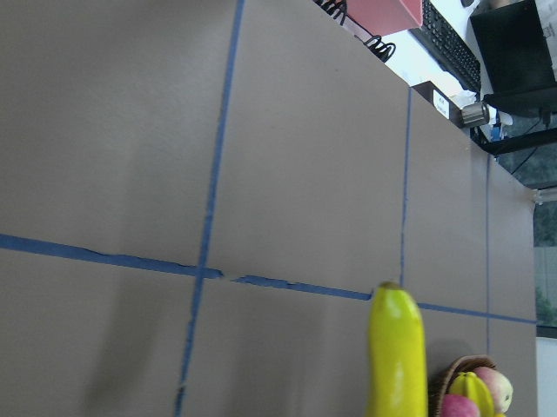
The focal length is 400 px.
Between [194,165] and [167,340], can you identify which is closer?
[167,340]

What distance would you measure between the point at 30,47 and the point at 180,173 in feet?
0.516

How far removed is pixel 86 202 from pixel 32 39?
0.134 m

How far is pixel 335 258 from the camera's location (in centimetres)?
55.7

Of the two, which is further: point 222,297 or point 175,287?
point 222,297

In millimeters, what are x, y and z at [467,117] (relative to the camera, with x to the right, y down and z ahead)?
(478, -236, 1024)

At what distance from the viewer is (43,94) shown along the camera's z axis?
1.043ft

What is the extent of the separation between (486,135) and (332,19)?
2.844 ft

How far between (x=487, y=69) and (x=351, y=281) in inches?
46.20

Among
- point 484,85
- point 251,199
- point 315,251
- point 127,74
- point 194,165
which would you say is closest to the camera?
point 127,74

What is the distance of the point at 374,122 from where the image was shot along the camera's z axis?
66.2cm

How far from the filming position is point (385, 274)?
2.105ft

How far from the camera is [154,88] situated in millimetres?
387

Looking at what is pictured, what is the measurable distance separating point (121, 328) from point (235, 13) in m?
0.363

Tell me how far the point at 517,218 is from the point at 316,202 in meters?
0.898

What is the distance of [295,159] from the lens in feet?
1.701

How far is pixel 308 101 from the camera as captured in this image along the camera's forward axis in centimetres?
54.8

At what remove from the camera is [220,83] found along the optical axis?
0.444 m

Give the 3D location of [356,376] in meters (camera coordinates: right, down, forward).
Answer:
(0.108, 0.231, 0.564)

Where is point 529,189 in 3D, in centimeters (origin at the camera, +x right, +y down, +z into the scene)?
(80.0, -6.7, 128.9)

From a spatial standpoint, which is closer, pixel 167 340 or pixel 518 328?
pixel 167 340

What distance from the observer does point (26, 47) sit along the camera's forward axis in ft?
1.025

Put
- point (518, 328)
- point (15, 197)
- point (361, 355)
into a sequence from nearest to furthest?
point (15, 197) < point (361, 355) < point (518, 328)
